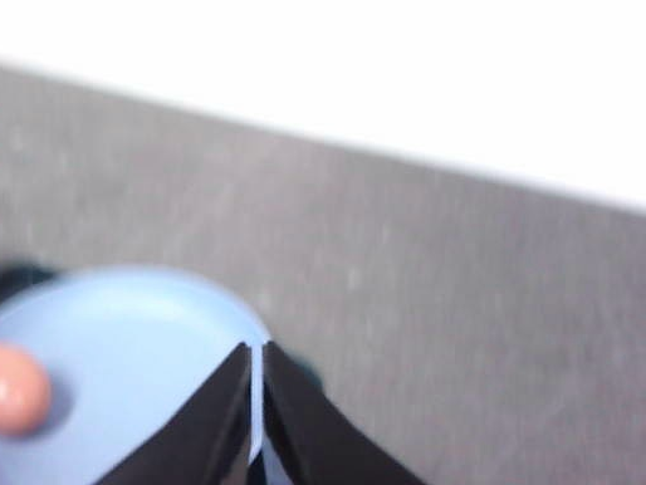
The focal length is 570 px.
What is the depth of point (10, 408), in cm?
30.6
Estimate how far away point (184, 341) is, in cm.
40.0
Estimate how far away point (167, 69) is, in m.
0.79
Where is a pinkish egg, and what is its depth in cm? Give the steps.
Pixel: (5, 383)
Edges: (6, 343), (6, 434)
Size in the image = 434 − 343 = 91 px
True size ≈ 5.0 cm
Distance from the camera = focal length × true size / size in the image = 570 × 5.0 / 91 = 31.3 cm
